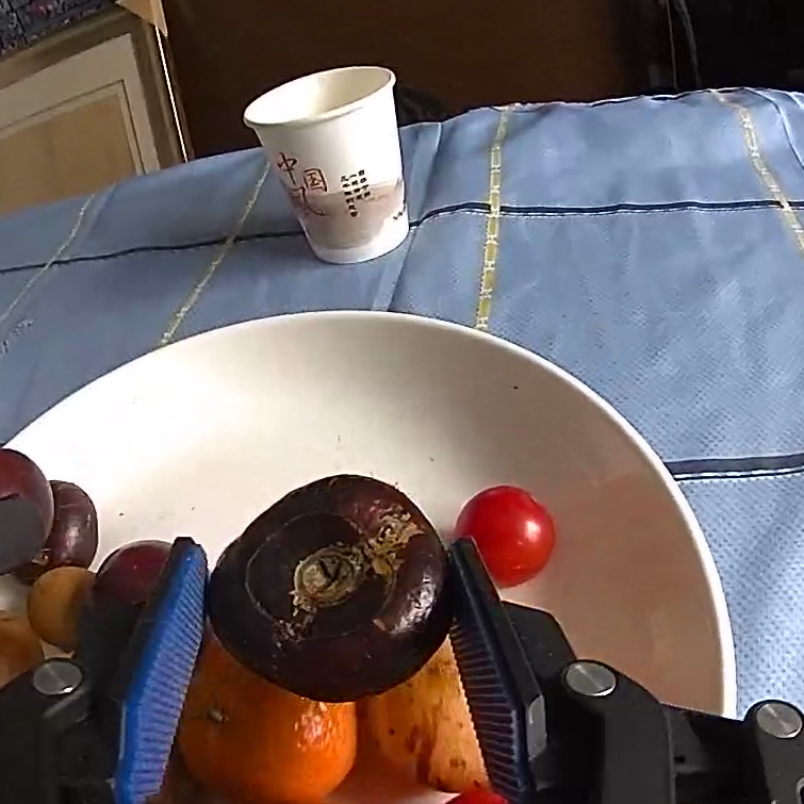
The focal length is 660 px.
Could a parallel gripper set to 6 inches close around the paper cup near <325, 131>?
yes
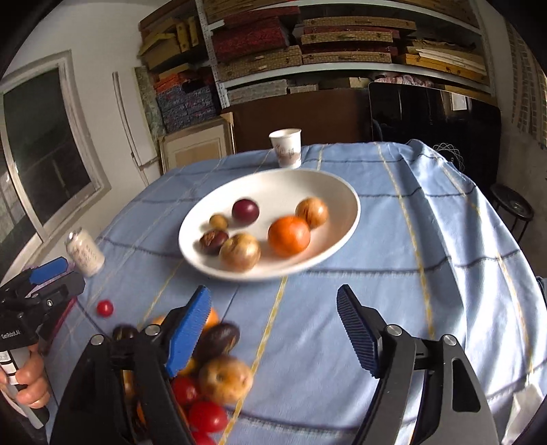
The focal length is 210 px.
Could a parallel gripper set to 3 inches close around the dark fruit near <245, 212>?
yes
